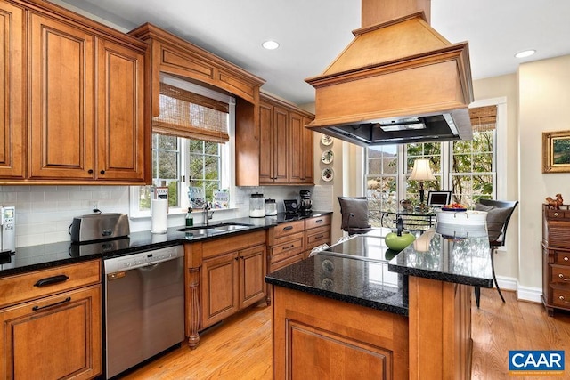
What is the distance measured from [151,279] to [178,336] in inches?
22.6

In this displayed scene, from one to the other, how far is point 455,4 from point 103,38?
263 cm

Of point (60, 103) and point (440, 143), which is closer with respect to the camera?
point (60, 103)

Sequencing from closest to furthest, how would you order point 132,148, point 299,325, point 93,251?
point 299,325 → point 93,251 → point 132,148

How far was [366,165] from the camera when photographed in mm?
4875

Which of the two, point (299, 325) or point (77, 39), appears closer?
point (299, 325)

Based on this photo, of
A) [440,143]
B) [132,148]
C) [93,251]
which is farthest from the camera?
[440,143]

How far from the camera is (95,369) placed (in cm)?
192

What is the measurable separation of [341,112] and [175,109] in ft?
6.40

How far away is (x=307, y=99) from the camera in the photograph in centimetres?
496

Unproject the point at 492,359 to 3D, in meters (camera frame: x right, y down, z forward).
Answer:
(1.61, 1.32, 2.36)

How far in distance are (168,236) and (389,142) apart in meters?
1.94

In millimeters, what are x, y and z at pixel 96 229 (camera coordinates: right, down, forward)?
(-1397, 291, 2254)

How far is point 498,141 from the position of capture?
3848mm

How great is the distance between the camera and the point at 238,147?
3.79 m

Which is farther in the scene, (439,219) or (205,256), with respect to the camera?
(205,256)

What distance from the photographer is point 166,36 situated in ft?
8.06

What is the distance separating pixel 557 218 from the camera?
3.02m

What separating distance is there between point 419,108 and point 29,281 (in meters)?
2.18

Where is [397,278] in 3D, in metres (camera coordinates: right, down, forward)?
(0.51, 0.40, 1.38)

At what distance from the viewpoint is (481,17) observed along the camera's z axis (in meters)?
2.52

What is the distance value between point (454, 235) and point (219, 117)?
269cm

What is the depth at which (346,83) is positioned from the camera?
1.58 metres
